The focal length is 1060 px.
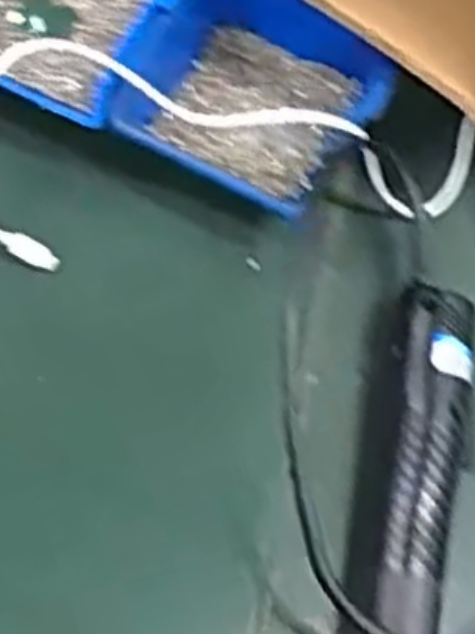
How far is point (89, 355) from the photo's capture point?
0.528 meters

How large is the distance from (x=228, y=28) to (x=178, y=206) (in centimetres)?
11.0

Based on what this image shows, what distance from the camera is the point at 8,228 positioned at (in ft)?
1.737

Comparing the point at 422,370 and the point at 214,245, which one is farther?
the point at 214,245

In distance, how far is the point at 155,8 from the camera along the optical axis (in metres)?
0.533

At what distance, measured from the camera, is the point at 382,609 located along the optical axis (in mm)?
451

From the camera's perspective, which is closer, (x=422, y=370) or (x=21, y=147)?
(x=422, y=370)

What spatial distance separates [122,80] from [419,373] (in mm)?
195

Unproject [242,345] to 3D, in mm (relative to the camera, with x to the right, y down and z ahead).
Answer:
(2, 15, 535)

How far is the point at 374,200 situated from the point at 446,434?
139 mm

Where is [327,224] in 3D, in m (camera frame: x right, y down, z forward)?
(0.046, -0.048, 0.561)

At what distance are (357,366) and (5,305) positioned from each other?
17.7cm

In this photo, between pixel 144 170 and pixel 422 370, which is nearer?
pixel 422 370

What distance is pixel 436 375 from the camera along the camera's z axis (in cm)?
49.7

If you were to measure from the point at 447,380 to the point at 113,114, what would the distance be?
20.2 centimetres

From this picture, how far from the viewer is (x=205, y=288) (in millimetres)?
546

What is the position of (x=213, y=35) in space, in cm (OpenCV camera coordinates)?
(-1.4, -15.5, 59.4)

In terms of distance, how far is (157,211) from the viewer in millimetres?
554

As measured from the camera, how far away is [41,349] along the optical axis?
52.7cm

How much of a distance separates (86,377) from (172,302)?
2.33 inches

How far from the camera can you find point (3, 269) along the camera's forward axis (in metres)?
0.530
